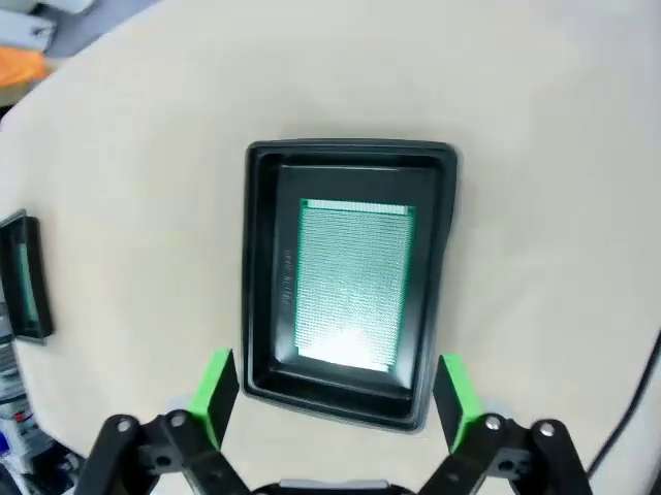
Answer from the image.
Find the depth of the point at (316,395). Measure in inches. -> 10.3 inches.
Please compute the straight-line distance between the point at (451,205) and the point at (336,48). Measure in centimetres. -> 14.5 centimetres.
